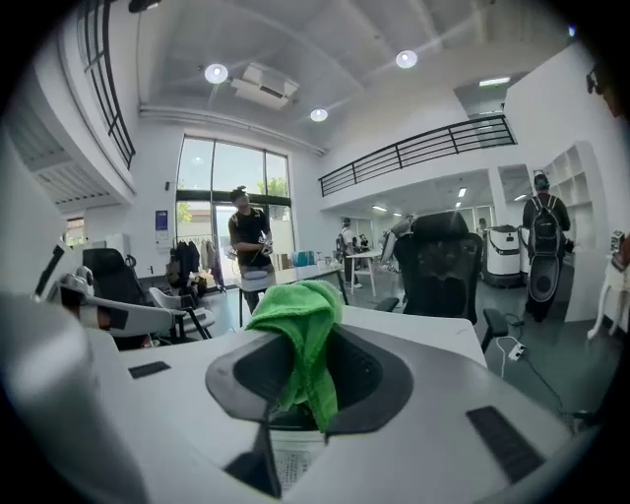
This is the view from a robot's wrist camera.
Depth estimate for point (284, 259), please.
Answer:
It's roughly 379 cm from the lens.
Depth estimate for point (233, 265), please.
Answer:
It's roughly 387 cm from the lens.
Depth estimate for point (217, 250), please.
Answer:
It's roughly 354 cm from the lens.
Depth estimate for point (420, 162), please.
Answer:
It's roughly 285 cm from the lens.
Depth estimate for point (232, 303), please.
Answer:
It's roughly 275 cm from the lens.
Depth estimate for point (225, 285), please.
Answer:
It's roughly 367 cm from the lens.
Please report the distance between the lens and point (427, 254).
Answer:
Looks like 81 cm.
